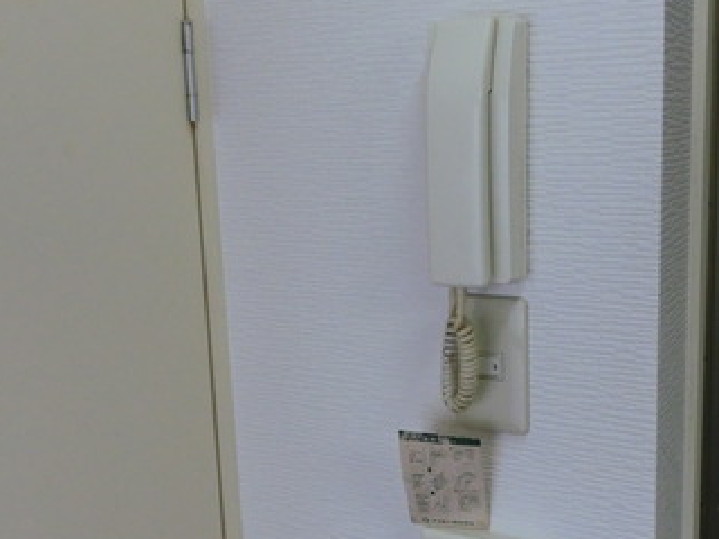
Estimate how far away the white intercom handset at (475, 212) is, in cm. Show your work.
Endpoints: (475, 14), (472, 403)
Real size ≈ 31.9 cm
Size in pixels = √((475 − 472)² + (403 − 14)²) = 389 px
Focal length ≈ 910 px
Distance = focal length × real size ÷ size in pixels = 910 × 31.9 ÷ 389 = 74.6 cm
